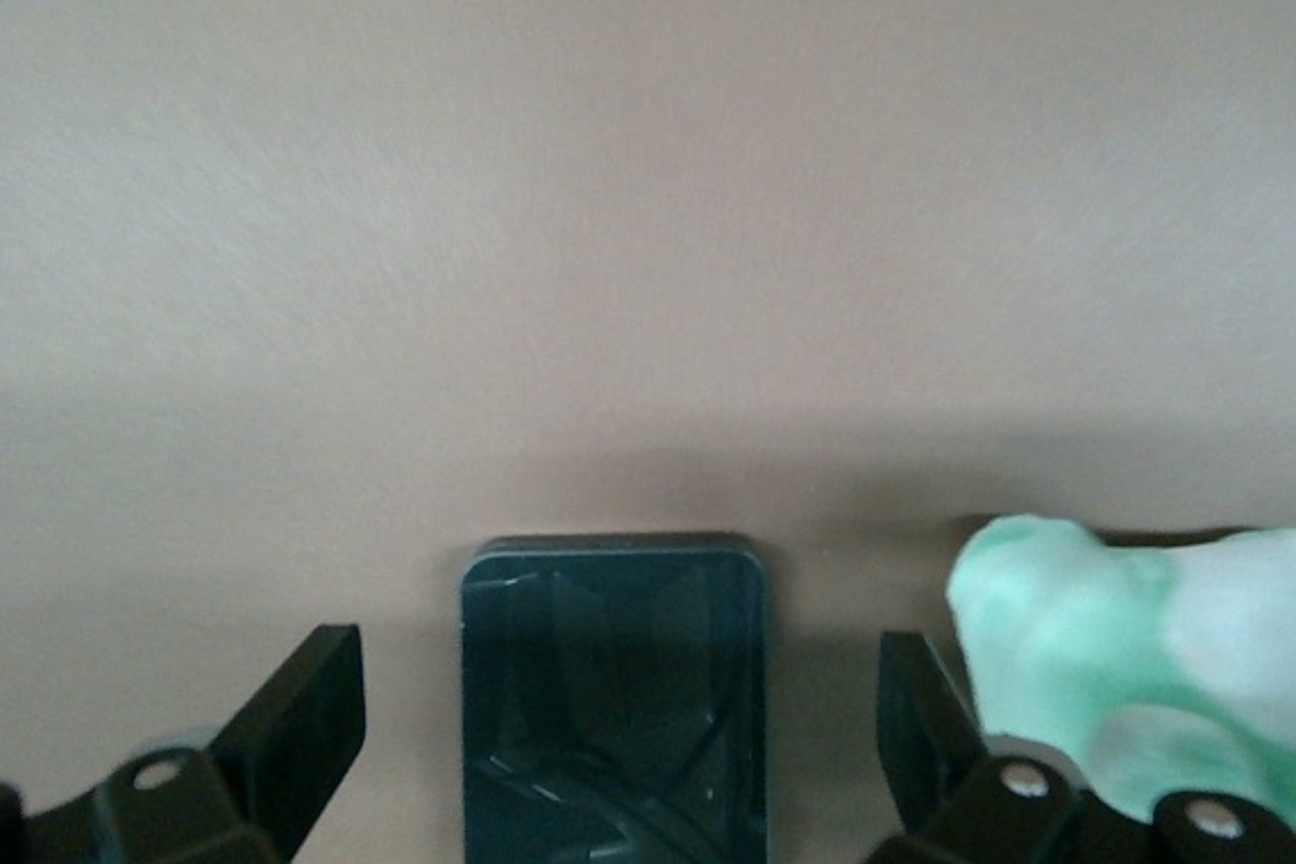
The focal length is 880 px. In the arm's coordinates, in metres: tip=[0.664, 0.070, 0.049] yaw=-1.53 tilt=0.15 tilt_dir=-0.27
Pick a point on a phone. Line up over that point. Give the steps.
Phone: at (616, 670)
Where the gripper would land: (630, 591)
Error right in the picture ~ -0.004 m
Error up in the picture ~ -0.018 m
Picture right, in the arm's axes = (cos(yaw), sin(yaw)) = (cos(-1.53), sin(-1.53)) = (0.041, -0.999)
Picture up, in the arm's axes = (-sin(yaw), cos(yaw)) = (0.999, 0.041)
Move = error right * picture right + error up * picture up = -0.004 * (0.041, -0.999) + (-0.018) * (0.999, 0.041) = (-0.018, 0.003) m
Target = tip + move = (0.664, 0.070) + (-0.018, 0.003) = (0.646, 0.073) m
Distance to move = sqrt((-0.018)**2 + 0.003**2) = 0.018 m
Already lined up (within 0.02 m)? 0.018 < 0.02, so yes
